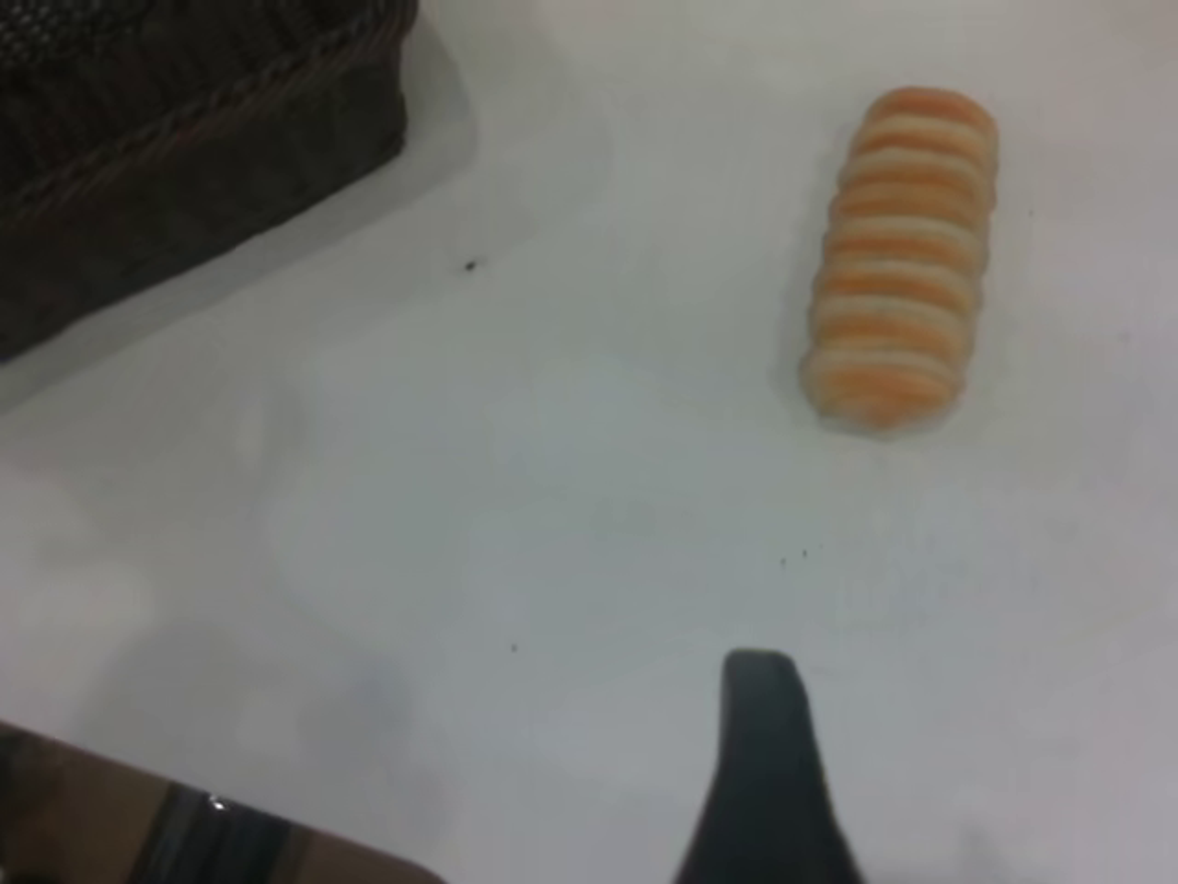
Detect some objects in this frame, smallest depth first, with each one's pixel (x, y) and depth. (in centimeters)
1. brown bread roll: [897, 301], 42.3 cm
2. dark brown woven basket: [142, 140], 42.7 cm

